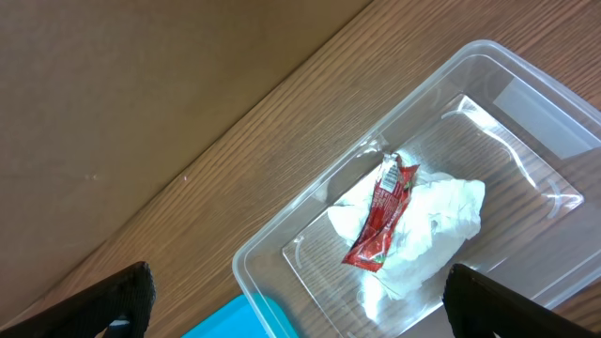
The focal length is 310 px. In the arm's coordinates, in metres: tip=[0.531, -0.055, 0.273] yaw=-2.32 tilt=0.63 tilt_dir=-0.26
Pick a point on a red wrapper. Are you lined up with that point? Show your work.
Red wrapper: pixel (381, 216)
Spot straight below the gripper: (374, 226)
Gap right in the image ≈ 0.008 m
Gap up in the image ≈ 0.012 m
Image right, in the arm's axes = (cos(yaw), sin(yaw)) = (cos(-2.32), sin(-2.32)) = (-0.681, -0.732)
Image up, in the arm's axes = (-sin(yaw), cos(yaw)) = (0.732, -0.681)
Move = gap right × image right + gap up × image up = 0.008 × (-0.681, -0.732) + 0.012 × (0.732, -0.681) = (0.003, -0.014) m
Goal = tip + move = (0.531, -0.055) + (0.003, -0.014) = (0.534, -0.069) m
Distance to move = √(0.003² + (-0.014)²) = 0.014 m
Lined up (within 0.02 m)? 0.014 < 0.02, so yes
